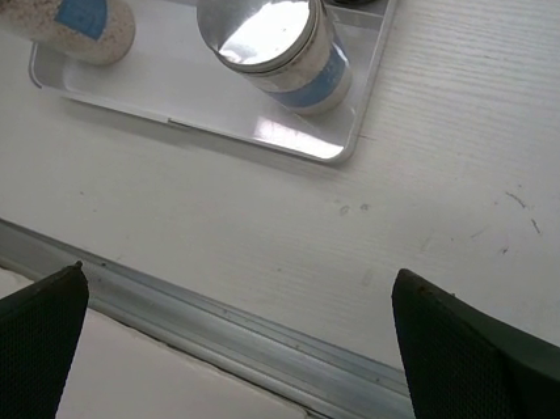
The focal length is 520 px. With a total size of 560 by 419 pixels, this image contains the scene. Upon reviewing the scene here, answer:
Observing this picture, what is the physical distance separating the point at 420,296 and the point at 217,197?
0.30 m

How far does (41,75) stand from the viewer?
0.41 meters

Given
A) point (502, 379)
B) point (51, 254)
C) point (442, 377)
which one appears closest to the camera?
point (502, 379)

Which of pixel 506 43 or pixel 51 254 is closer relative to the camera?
pixel 506 43

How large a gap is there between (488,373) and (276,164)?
321mm

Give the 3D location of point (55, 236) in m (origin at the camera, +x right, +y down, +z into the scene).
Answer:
(-0.201, 0.024, 0.452)

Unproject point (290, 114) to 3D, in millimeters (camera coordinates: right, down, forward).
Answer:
(8, -72, 393)

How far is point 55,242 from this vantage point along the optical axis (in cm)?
45.7

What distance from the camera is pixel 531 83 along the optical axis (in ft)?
1.16

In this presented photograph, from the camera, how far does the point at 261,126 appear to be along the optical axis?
39.9 centimetres

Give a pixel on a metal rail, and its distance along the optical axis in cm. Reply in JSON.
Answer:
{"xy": [234, 343], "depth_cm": 41.5}

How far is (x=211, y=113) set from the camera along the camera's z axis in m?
0.41

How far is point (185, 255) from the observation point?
1.379 feet

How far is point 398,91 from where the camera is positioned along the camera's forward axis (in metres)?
0.38

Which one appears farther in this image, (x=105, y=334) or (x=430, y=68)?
(x=105, y=334)

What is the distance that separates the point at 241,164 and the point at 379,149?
107 mm

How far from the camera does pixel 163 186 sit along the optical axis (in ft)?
1.39

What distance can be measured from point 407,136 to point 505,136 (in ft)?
0.21
